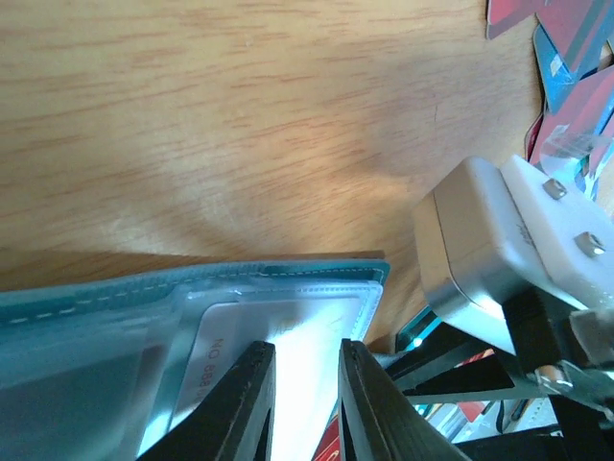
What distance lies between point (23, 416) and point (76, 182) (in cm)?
4.2

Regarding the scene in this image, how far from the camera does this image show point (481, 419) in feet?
1.35

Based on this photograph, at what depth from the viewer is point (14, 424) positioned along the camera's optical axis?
64 millimetres

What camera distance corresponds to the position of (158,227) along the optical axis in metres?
0.07

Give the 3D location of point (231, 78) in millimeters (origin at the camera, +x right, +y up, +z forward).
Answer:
(-13, 27, 68)

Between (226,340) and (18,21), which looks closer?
(18,21)

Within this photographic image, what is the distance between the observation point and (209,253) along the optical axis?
82mm

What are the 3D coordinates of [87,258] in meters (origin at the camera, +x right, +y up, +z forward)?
(-0.037, -0.005, 0.065)

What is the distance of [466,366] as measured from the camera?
174 mm

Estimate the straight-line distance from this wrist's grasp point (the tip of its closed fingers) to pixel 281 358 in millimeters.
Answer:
14

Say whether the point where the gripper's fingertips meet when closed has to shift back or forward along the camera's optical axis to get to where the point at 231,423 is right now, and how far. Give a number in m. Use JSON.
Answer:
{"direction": "back", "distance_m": 0.037}

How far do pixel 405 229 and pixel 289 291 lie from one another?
5.9cm

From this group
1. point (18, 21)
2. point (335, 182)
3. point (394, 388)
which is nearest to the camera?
point (18, 21)

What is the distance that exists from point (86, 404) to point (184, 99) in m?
0.06

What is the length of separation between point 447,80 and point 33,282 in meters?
0.12

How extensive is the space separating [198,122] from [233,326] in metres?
0.05

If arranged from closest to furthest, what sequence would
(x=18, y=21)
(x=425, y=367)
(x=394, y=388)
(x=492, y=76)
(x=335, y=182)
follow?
(x=18, y=21) → (x=394, y=388) → (x=335, y=182) → (x=492, y=76) → (x=425, y=367)

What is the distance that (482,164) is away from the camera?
9.6 centimetres

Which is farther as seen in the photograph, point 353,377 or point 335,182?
point 335,182

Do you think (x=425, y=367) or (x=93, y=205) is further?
(x=425, y=367)

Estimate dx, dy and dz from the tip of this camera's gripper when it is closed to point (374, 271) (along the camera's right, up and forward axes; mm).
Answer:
(23, 19, 32)

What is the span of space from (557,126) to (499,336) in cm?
15.4

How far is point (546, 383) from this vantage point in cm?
7.1

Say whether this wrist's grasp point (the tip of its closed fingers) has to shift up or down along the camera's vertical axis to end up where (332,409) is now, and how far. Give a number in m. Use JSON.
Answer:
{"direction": "down", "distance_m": 0.037}

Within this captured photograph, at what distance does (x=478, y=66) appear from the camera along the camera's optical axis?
0.12m

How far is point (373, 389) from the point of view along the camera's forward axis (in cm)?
6.8

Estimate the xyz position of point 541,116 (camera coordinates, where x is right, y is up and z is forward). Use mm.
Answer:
(112, 52, 176)
